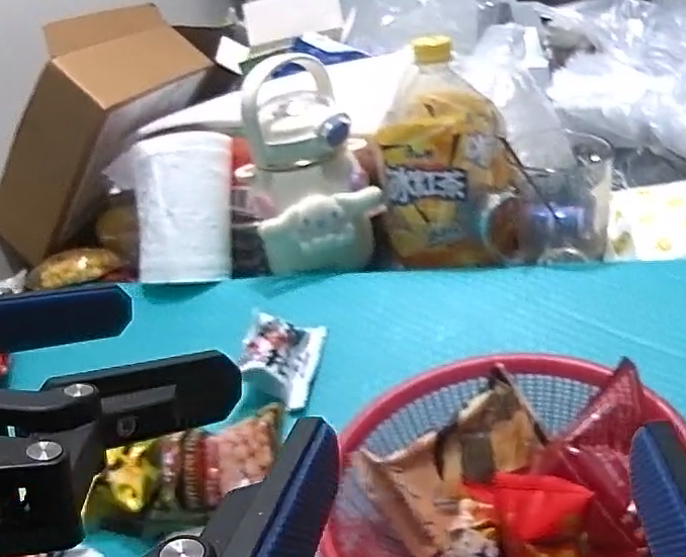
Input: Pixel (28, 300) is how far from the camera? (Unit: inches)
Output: 7.5 in
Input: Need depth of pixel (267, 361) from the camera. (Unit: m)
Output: 0.409 m
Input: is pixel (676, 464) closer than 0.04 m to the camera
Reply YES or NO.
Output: NO
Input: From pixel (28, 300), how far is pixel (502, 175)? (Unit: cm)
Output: 35.4 cm
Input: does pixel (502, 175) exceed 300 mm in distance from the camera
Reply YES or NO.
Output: YES
